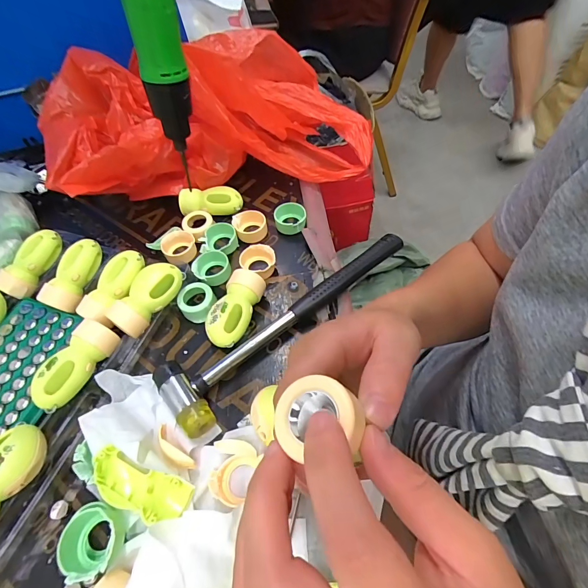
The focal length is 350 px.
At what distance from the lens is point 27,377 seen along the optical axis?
0.937 ft

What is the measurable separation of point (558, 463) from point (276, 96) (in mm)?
413

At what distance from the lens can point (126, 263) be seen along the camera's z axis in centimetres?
30.9

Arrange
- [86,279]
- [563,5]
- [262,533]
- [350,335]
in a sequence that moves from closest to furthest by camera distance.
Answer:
[262,533] → [350,335] → [86,279] → [563,5]

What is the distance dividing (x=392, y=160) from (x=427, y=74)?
57.1cm

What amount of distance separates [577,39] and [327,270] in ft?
5.402

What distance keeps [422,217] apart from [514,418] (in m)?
1.299

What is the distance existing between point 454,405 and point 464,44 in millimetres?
2099

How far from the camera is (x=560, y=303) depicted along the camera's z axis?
0.637ft

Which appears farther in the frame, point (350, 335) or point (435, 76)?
point (435, 76)

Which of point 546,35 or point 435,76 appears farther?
point 435,76

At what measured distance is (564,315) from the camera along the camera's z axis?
19.0 cm

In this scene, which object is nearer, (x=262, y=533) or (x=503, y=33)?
(x=262, y=533)

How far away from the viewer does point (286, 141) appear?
0.417m

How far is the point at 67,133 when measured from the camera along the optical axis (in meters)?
0.343

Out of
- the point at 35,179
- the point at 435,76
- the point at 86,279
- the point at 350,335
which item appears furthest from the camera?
the point at 435,76

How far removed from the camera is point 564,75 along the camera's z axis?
136.5 centimetres

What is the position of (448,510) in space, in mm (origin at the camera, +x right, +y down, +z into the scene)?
(54, 76, 123)

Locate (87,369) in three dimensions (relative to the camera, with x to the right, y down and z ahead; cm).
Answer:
(-15.8, 5.8, 26.9)

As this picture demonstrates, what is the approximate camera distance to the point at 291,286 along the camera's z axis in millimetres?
340

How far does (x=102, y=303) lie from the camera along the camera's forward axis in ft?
0.977

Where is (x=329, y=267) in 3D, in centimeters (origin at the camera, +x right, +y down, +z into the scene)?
(3.5, -2.6, 34.4)

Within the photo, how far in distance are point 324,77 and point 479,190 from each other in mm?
861
